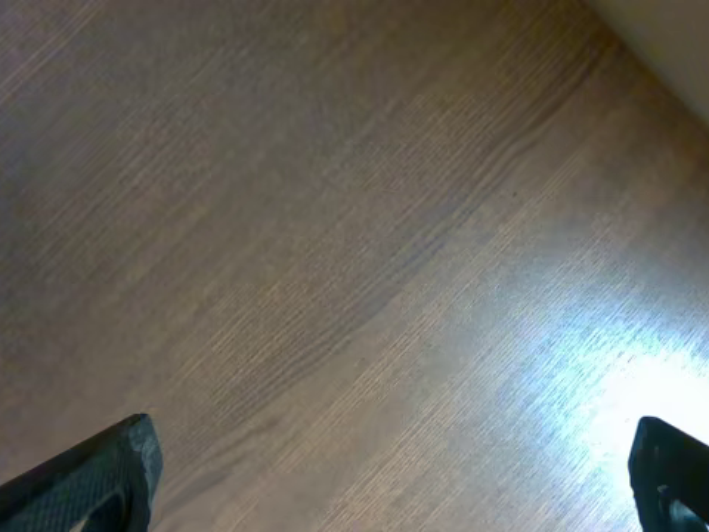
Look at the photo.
1. quick q: the surface at (384, 244) under 80cm from the cam?
yes
2. So how far away from us is the surface at (126, 294) in this picture (cm)? Roughly is fine.
Along the camera's viewing axis, the surface at (126, 294) is 33cm out.
3. Can you tell how far the surface at (341, 444) is from the camera (cm)? Roughly is fine.
The z-distance from the camera to the surface at (341, 444) is 33cm.
4. What's the depth to the surface at (194, 58) (cm)? Roughly is fine.
The surface at (194, 58) has a depth from the camera of 34cm.
5. How much distance lies between the surface at (384, 244) and the surface at (341, 444), point to point (cm)? Roughly is fine.
Straight-line distance, the surface at (384, 244) to the surface at (341, 444): 14cm.
6. What distance is the surface at (627, 342) from the camera at (cm)? Roughly is fine.
The surface at (627, 342) is at a depth of 34cm.
